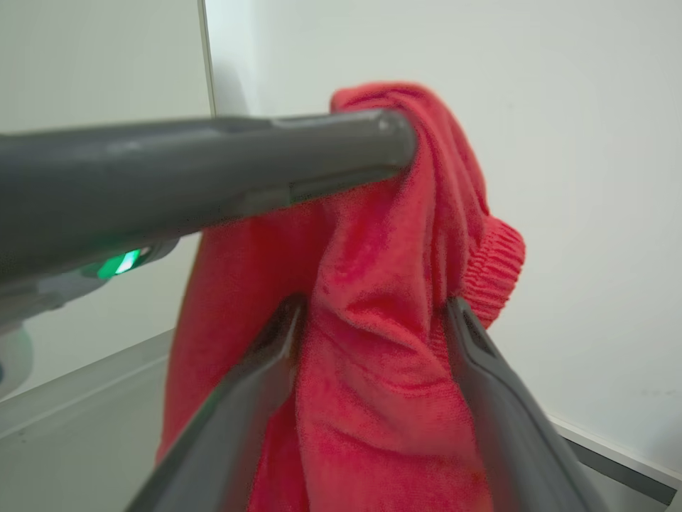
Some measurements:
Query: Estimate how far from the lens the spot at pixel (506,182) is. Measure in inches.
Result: 22.0 in.
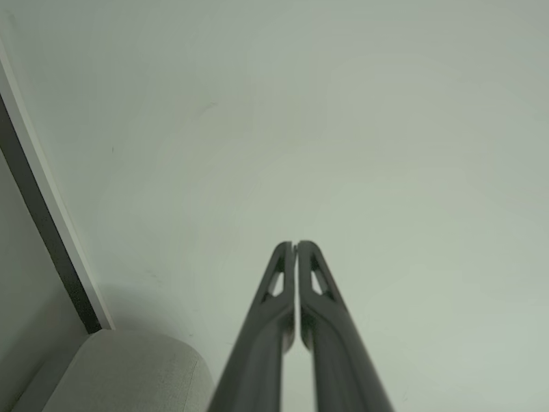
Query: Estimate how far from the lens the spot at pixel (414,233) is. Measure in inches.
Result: 25.8 in.
